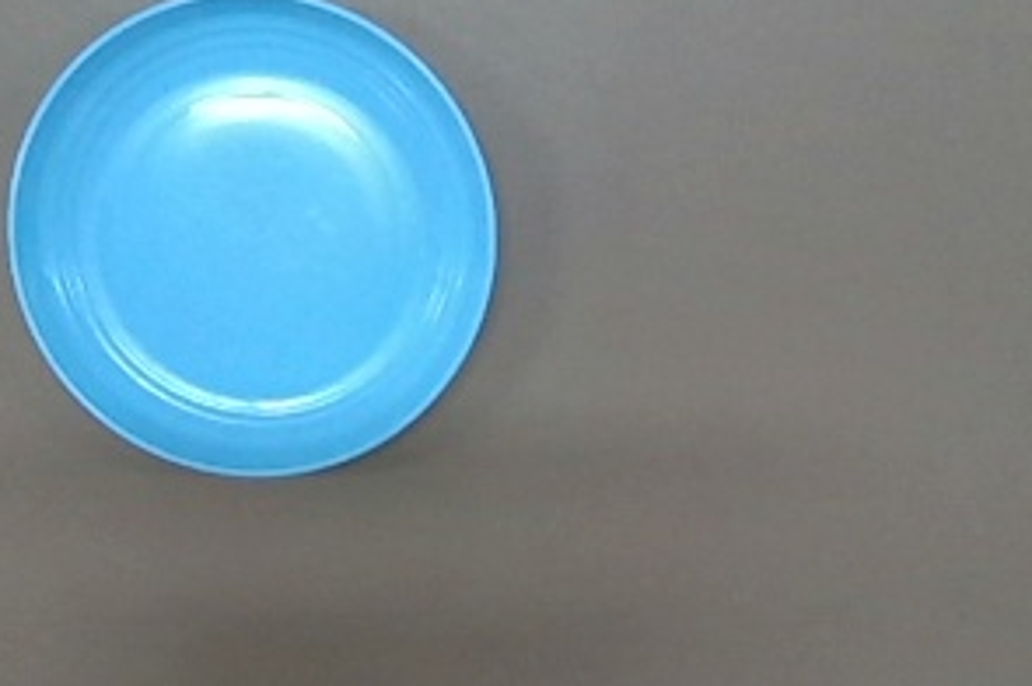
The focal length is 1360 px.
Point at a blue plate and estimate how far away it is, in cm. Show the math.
Location: (250, 180)
Endpoints: (12, 232), (495, 232)
Apparent size = 495 − 12 = 483 px
Actual size ≈ 19.7 cm
Distance = focal length × actual size / apparent size = 1360 × 19.7 / 483 = 55.5 cm
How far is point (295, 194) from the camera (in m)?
0.565
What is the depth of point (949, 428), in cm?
60.0
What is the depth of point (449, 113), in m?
0.543
